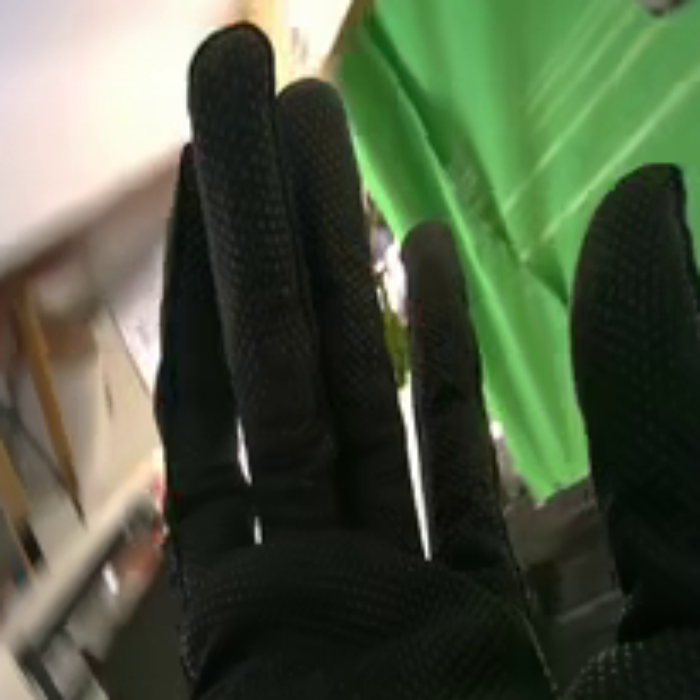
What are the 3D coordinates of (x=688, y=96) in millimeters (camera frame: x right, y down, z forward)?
(842, -355, 958)

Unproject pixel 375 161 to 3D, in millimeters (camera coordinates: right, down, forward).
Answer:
(88, -370, 1340)

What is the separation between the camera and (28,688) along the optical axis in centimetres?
51.1

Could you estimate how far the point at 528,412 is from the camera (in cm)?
140.8

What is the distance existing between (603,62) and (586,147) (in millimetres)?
133

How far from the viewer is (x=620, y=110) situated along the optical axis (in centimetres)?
102.5

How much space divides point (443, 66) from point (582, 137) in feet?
1.367

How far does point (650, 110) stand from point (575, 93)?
0.177 meters

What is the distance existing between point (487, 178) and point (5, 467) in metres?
1.247

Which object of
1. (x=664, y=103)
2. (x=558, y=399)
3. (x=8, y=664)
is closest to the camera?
(x=8, y=664)

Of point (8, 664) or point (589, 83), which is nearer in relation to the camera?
point (8, 664)

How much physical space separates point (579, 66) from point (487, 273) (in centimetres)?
43.5

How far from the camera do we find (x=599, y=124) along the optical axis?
1057 millimetres

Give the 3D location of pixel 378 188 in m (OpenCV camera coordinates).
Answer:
(0.101, -0.320, 1.356)

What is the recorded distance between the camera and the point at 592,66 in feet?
3.332

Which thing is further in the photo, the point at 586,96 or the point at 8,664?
the point at 586,96

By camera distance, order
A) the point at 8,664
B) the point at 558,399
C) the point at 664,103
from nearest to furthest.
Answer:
the point at 8,664 < the point at 664,103 < the point at 558,399

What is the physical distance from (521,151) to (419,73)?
348mm

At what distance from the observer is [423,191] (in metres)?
1.325

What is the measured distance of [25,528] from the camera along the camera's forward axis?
2.016 feet

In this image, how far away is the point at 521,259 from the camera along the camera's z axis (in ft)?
4.188

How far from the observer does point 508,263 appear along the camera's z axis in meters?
1.300
